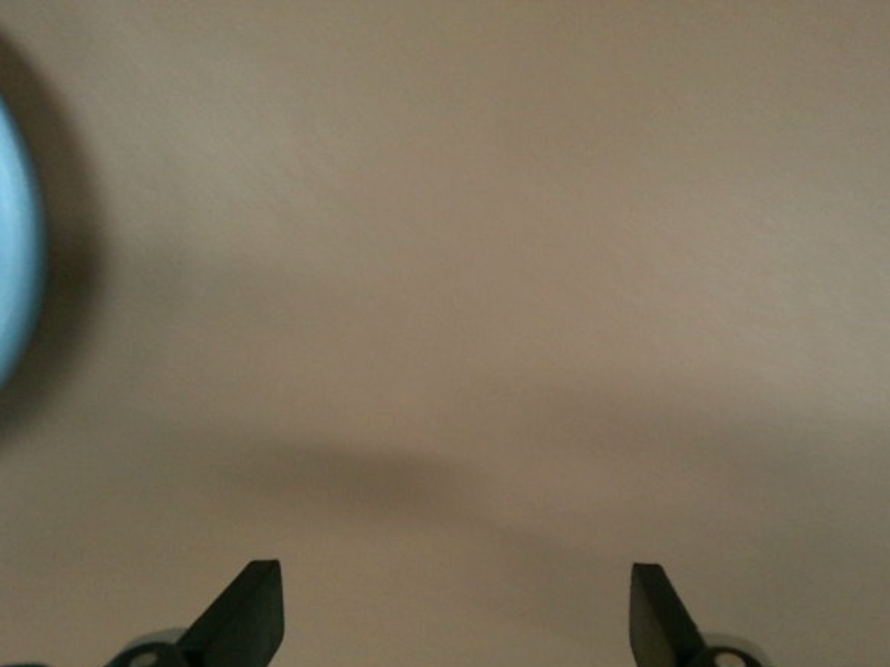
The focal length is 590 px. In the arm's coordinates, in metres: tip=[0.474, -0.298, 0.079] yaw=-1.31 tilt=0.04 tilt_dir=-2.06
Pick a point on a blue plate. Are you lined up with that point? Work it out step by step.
Blue plate: at (22, 225)
Going straight down, the gripper lands at: (463, 495)
Offset right in the image ~ -0.157 m
Offset up in the image ~ 0.112 m
Image right, in the arm's axes = (cos(yaw), sin(yaw)) = (cos(-1.31), sin(-1.31)) = (0.258, -0.966)
Image up, in the arm's axes = (-sin(yaw), cos(yaw)) = (0.966, 0.258)
Move = offset right * image right + offset up * image up = -0.157 * (0.258, -0.966) + 0.112 * (0.966, 0.258) = (0.068, 0.181) m
Target = tip + move = (0.474, -0.298) + (0.068, 0.181) = (0.542, -0.117) m
Distance to move = sqrt(0.068**2 + 0.181**2) = 0.193 m
Lined up (within 0.02 m)? 0.193 >= 0.02, so no
